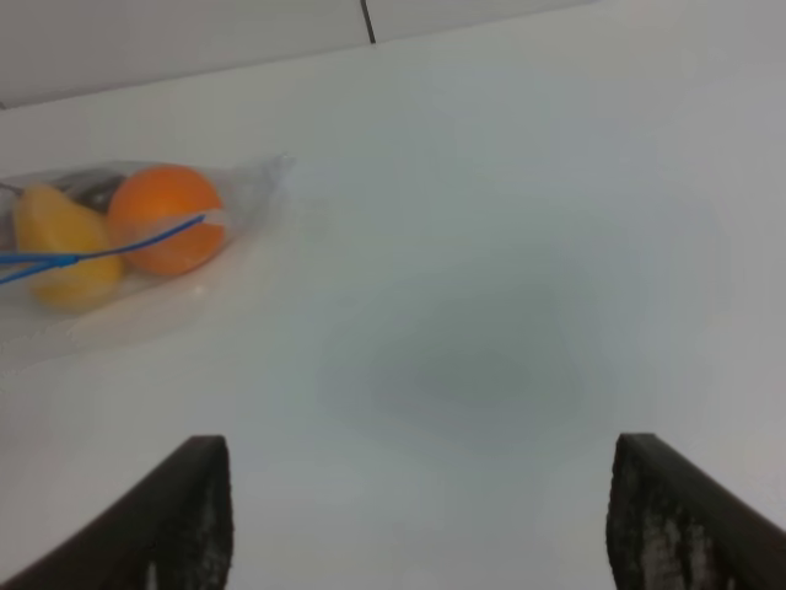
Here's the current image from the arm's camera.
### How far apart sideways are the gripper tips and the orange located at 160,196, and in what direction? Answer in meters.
Roughly 0.156 m to the left for the orange located at 160,196.

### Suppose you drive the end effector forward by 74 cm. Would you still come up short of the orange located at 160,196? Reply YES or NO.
NO

